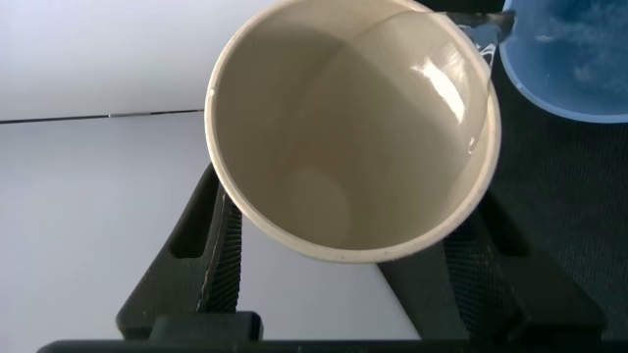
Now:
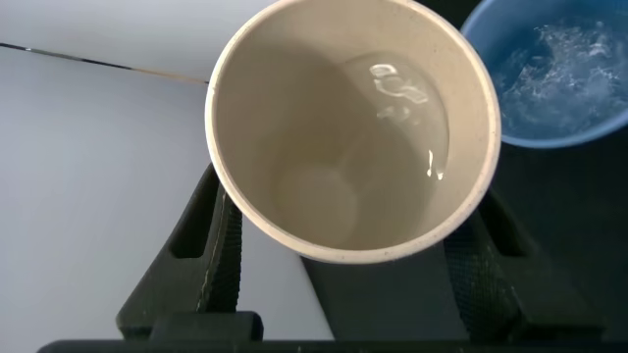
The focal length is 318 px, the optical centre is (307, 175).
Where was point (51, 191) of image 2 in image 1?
[143, 236]
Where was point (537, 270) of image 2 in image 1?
on the gripper
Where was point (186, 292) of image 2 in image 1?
on the gripper
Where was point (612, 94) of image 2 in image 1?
out of view
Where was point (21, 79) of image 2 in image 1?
[107, 143]
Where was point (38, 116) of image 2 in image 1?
[124, 171]
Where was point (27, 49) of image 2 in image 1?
[109, 116]
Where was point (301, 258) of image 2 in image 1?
[378, 266]
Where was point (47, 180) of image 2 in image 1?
[139, 227]
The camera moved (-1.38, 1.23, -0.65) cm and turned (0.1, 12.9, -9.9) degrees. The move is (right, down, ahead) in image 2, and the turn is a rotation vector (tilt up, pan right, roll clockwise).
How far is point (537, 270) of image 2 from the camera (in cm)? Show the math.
Match in image 1: it moves with the camera, so can't triangulate
Estimated depth ≈ 7.2 cm
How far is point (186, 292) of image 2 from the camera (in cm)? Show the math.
Match in image 1: it moves with the camera, so can't triangulate
Estimated depth ≈ 7.0 cm
